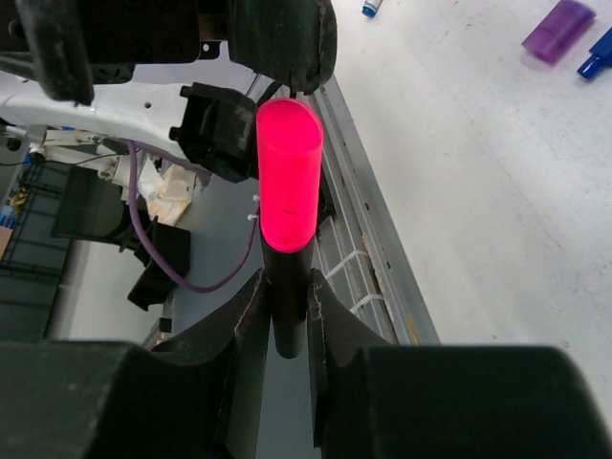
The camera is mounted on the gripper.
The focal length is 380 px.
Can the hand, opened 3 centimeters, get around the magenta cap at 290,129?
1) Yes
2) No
1
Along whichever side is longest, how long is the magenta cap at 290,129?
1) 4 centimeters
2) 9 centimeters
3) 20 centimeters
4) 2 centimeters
1
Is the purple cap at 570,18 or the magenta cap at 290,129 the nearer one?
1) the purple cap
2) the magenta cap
2
